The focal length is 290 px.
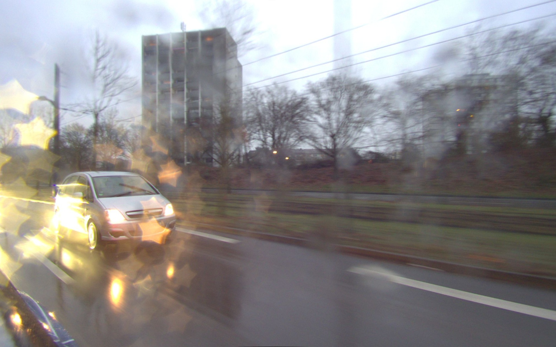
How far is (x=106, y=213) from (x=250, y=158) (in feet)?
96.8

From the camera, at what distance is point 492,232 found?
6.58 metres

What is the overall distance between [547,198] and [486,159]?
8.47 meters

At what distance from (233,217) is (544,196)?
799 inches

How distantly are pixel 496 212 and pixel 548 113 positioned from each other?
26015mm

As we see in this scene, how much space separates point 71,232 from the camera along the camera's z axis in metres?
7.69

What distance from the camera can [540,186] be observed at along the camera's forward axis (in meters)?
19.8

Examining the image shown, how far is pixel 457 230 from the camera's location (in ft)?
22.5

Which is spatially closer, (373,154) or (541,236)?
(541,236)

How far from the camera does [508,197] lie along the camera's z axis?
18.4 meters

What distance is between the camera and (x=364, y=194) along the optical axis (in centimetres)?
2395

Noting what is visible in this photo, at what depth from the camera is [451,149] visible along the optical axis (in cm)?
2795

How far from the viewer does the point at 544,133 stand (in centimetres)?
2775

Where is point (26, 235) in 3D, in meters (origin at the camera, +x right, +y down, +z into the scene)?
(-6.50, 1.61, 7.59)

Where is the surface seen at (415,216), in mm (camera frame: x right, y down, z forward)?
(4397, 1330, 8964)

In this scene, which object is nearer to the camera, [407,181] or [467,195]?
[467,195]

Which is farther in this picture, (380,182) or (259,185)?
(259,185)

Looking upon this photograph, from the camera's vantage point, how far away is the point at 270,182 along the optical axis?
3374cm

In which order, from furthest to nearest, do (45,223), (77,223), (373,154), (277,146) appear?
(277,146)
(373,154)
(45,223)
(77,223)

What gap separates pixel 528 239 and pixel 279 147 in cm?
3335

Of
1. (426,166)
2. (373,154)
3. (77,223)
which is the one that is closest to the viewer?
(77,223)

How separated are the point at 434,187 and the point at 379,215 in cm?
1697

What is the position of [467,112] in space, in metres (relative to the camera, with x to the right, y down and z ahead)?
(17.35, -5.25, 25.90)
